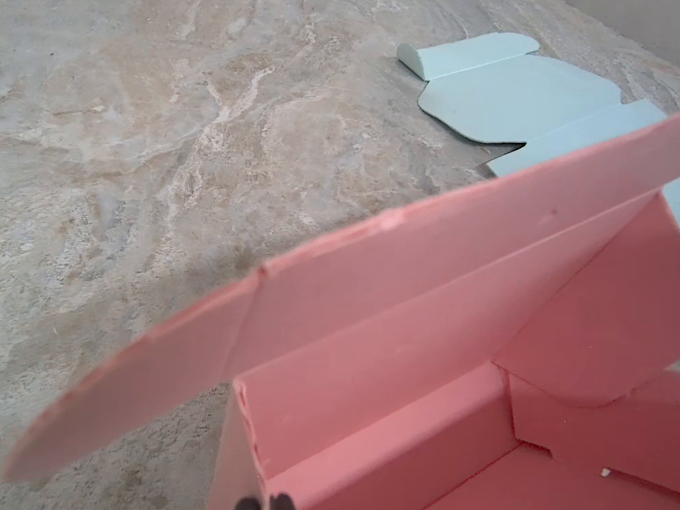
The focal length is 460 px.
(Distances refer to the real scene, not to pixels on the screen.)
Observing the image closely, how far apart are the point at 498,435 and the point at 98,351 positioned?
0.185 m

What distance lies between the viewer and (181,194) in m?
0.270

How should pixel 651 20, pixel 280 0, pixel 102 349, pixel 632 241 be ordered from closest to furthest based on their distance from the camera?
pixel 632 241, pixel 102 349, pixel 280 0, pixel 651 20

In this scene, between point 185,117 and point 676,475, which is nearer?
point 676,475

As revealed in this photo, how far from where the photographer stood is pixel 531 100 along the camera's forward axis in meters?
0.441

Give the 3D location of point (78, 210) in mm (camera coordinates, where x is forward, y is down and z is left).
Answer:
(242, -23, 151)

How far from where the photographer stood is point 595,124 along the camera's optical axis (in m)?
0.428

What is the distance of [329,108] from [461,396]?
9.21 inches

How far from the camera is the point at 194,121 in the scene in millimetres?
317

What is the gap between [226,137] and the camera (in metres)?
0.315

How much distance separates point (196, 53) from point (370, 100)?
0.150 m

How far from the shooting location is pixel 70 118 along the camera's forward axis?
28.7 cm

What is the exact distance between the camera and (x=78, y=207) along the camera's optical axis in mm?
243

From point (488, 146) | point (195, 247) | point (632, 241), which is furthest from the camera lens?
point (488, 146)

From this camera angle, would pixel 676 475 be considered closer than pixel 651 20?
Yes

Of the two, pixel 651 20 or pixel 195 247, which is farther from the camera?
pixel 651 20

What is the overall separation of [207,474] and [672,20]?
28.25 inches

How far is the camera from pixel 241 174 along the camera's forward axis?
29.5cm

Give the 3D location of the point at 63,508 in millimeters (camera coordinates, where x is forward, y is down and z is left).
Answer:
(158, 89, 104)

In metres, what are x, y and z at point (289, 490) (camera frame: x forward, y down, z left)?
(0.170, 0.082, 0.020)

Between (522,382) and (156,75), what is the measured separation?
312mm

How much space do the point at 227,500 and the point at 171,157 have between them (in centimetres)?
23.2

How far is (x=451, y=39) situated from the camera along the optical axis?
49.9 cm
